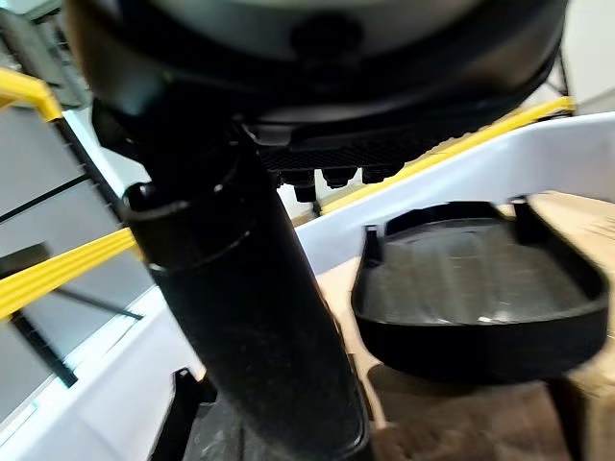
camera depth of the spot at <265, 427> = 0.070 m
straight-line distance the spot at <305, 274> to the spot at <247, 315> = 0.016 m
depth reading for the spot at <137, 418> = 0.246 m
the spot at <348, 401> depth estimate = 0.078 m
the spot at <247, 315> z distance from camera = 0.057 m
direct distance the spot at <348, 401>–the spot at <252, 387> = 0.030 m
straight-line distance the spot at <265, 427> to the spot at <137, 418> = 0.248 m
